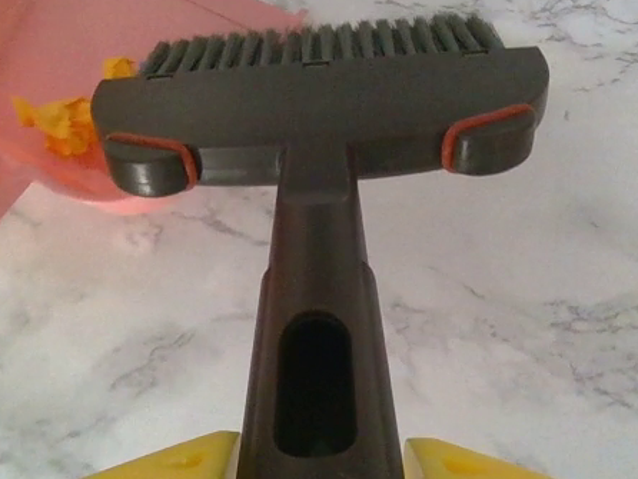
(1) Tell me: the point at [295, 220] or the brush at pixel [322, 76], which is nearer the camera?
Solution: The point at [295, 220]
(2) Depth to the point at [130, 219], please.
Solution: 25.7 cm
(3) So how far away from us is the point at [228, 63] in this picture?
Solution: 18.1 cm
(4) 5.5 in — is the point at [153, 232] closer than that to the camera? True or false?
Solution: False
